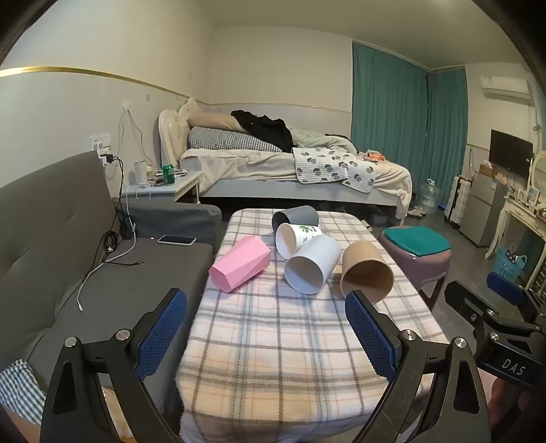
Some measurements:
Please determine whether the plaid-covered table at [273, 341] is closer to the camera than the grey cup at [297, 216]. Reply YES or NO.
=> YES
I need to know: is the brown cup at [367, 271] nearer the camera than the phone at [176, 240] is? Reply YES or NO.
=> YES
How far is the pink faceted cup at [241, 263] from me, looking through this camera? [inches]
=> 12.8
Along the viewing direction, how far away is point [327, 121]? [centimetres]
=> 262.7
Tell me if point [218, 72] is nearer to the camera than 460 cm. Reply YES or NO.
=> YES
